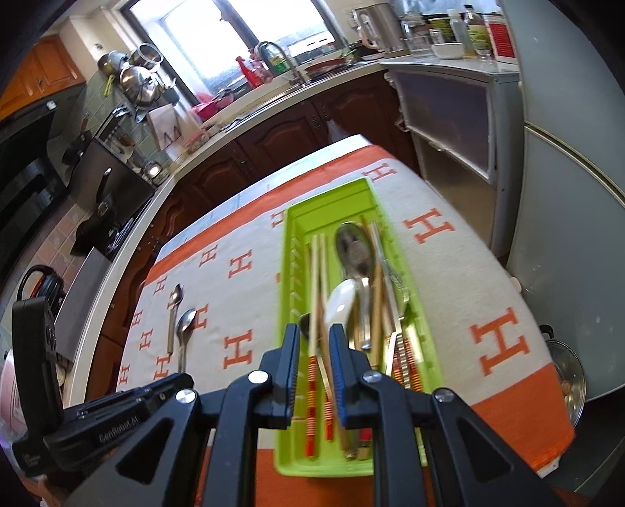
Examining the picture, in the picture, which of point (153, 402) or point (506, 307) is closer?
point (153, 402)

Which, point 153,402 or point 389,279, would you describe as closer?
point 153,402

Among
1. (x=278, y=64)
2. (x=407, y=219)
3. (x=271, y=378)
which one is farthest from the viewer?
(x=278, y=64)

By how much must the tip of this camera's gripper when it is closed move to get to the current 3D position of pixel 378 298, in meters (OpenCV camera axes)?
(0.057, -0.010, 0.076)

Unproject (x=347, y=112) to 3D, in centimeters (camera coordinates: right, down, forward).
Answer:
(14.4, -66.9, 85.9)

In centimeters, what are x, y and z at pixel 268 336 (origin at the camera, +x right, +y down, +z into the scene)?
(-4.9, 7.5, 25.4)

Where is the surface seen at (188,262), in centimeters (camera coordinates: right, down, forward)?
(-26.9, -1.4, 46.6)

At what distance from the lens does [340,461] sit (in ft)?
0.462

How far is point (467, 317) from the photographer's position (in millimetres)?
169

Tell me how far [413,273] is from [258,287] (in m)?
0.197

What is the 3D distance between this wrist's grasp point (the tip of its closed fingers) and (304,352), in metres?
0.092

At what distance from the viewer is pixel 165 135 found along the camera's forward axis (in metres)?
0.936

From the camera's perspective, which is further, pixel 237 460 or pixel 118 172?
pixel 118 172

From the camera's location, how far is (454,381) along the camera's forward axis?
0.145m

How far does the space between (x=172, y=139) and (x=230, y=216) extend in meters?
0.977

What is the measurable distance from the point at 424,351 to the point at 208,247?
1.448ft

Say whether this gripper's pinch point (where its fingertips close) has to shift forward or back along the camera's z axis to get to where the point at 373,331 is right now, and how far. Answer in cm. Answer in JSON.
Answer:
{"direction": "forward", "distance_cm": 6.1}

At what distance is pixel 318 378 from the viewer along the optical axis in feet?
0.629

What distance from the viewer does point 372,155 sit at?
1.283 ft

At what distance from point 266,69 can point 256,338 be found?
151.9cm

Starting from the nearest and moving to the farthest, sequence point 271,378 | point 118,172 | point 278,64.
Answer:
1. point 271,378
2. point 118,172
3. point 278,64

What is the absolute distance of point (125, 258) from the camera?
56.0 centimetres

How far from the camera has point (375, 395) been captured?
70 mm

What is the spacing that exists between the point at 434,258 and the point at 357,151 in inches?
11.93

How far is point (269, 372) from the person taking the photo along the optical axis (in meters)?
0.084

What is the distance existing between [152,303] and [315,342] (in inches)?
17.16

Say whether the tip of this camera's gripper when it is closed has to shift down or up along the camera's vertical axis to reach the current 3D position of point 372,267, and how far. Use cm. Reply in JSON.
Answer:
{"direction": "up", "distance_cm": 3.8}
